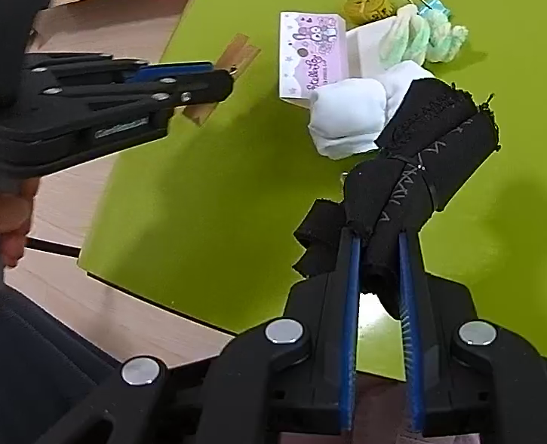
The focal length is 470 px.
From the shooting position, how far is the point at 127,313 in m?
0.852

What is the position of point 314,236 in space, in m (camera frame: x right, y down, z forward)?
(0.012, 0.004, 0.144)

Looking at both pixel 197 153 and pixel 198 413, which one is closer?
pixel 198 413

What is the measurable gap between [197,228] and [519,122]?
0.648 feet

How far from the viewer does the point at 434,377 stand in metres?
0.075

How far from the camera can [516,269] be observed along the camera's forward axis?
190mm

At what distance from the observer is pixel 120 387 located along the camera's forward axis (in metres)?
0.075

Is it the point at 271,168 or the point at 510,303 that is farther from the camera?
the point at 271,168

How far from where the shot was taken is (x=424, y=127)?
5.28 inches

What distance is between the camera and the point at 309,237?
5.73 inches

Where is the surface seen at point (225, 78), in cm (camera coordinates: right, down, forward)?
(-2.9, -8.0, 25.6)

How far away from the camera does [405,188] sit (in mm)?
124

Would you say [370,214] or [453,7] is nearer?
[370,214]

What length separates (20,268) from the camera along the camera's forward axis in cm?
109.3

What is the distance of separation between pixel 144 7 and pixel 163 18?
127 millimetres

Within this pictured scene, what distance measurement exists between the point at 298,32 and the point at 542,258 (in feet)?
0.601

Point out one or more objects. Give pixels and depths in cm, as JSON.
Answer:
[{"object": "black cloth roll", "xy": [420, 154], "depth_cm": 13.0}]

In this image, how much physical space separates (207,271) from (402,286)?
186mm
